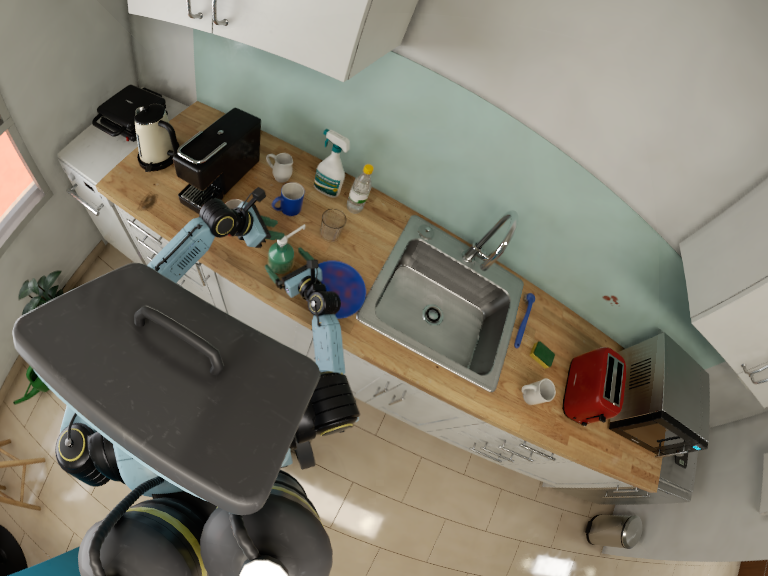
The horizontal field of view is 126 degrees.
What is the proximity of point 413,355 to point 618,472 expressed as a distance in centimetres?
107.3

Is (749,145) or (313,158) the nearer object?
(749,145)

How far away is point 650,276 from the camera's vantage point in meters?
1.045

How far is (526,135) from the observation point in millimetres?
901

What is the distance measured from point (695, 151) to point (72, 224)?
270.5cm

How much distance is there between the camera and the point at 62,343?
20.7 cm

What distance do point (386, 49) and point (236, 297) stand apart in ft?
3.407

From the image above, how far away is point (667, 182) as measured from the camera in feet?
2.532

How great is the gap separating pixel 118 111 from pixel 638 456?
2.793 m

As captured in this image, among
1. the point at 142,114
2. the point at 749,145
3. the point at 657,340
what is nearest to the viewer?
the point at 749,145

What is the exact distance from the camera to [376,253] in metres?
1.215

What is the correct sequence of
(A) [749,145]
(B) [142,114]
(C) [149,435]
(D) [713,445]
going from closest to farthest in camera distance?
(C) [149,435] → (A) [749,145] → (B) [142,114] → (D) [713,445]

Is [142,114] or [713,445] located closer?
[142,114]

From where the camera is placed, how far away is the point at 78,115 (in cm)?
106.7

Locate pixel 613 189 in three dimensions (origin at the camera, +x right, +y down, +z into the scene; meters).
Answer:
(0.710, -0.305, 0.894)

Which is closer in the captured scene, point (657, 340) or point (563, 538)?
point (657, 340)

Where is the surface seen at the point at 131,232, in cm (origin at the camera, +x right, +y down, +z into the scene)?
(-116.6, -25.6, 131.4)

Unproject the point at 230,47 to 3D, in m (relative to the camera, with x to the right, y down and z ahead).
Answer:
(-0.574, -0.900, 1.008)

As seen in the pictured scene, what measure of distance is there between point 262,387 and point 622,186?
1092mm

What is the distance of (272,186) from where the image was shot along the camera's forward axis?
1210 millimetres

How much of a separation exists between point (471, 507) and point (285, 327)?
1528mm

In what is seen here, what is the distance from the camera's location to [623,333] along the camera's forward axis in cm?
134.0

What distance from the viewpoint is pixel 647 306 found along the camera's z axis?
1155 millimetres
